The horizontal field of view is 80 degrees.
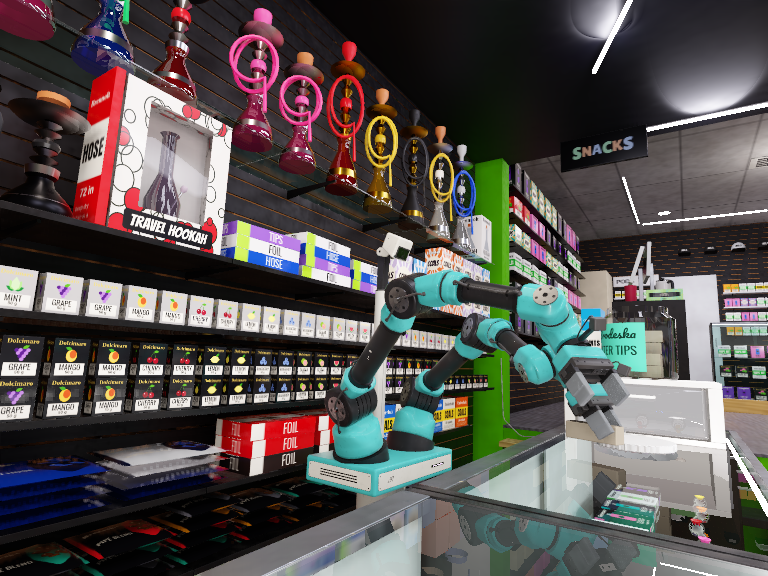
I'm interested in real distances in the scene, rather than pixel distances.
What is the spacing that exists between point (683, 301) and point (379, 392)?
2850 millimetres

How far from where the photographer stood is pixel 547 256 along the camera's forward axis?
17.038ft

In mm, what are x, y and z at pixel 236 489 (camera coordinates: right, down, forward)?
(-585, 799, 1816)

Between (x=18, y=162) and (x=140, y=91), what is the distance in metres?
0.395

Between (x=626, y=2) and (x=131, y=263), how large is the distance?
253.0 centimetres

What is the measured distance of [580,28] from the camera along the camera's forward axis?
2.466 metres

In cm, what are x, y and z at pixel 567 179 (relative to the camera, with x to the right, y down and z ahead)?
(224.4, -132.7, 559.9)

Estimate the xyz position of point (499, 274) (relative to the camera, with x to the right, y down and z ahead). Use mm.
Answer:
(982, -115, 3891)

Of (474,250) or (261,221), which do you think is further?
(474,250)

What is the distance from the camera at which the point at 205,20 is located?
5.944 feet

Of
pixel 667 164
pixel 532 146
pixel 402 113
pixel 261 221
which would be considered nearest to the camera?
pixel 261 221

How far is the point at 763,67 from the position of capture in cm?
271.8

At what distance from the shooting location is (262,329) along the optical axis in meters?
1.585

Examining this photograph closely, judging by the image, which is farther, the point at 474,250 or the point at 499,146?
the point at 499,146

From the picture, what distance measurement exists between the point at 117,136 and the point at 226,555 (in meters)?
1.262

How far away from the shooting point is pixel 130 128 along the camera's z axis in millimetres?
1230

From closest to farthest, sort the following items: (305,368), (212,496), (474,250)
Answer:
(212,496) < (305,368) < (474,250)

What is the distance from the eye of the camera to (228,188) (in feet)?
6.106

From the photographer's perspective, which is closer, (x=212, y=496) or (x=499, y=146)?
(x=212, y=496)

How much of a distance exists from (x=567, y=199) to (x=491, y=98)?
3586 millimetres

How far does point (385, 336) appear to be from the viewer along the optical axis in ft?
4.141

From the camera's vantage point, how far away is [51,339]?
1069mm

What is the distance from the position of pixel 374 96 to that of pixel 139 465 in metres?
2.359
